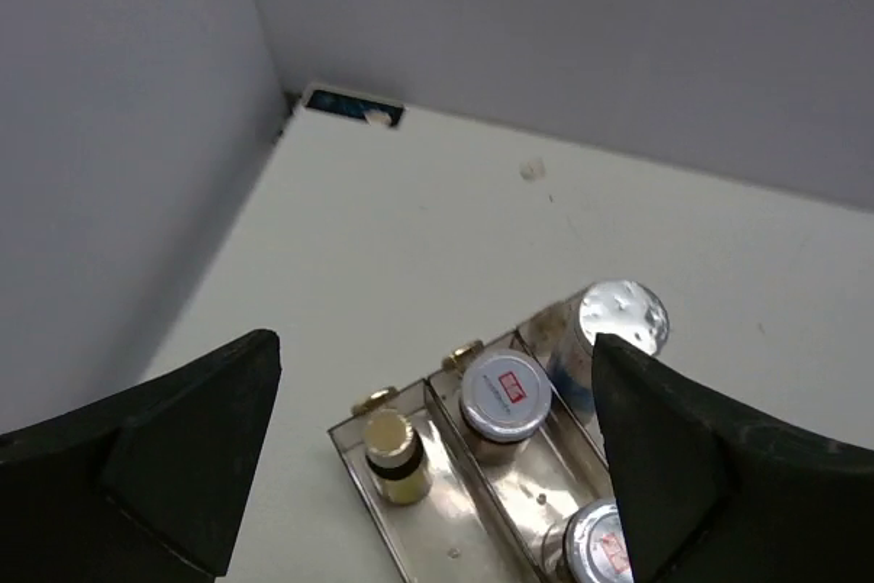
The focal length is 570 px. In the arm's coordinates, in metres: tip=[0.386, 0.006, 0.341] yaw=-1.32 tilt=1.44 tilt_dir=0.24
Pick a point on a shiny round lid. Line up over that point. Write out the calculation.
Shiny round lid: at (503, 385)
Spot straight below the gripper: (415, 530)
Error right in the picture ≈ 0.055 m
Error up in the picture ≈ 0.078 m
Picture right, in the arm's axes = (cos(yaw), sin(yaw)) = (cos(-1.32), sin(-1.32)) = (0.248, -0.969)
Picture up, in the arm's axes = (-sin(yaw), cos(yaw)) = (0.969, 0.248)
Move = error right · picture right + error up · picture up = 0.055 · (0.248, -0.969) + 0.078 · (0.969, 0.248) = (0.089, -0.034) m
Goal = tip + move = (0.386, 0.006) + (0.089, -0.034) = (0.475, -0.028) m
Length of the move = √(0.089² + (-0.034)²) = 0.095 m
Lined up to begin with (within 0.02 m)? 0.095 ≥ 0.02, so no
